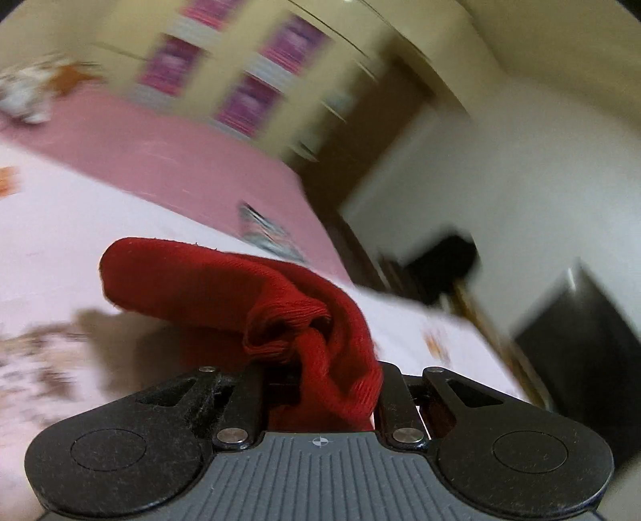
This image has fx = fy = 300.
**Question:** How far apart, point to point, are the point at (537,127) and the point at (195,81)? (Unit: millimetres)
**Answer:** 3008 millimetres

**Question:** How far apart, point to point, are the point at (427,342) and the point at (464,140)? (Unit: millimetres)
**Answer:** 2853 millimetres

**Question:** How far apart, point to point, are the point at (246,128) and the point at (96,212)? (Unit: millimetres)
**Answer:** 2282 millimetres

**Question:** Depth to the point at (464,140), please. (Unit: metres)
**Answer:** 2.616 metres

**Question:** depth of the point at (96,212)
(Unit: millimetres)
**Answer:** 277 millimetres

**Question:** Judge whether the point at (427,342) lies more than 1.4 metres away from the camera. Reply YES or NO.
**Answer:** NO

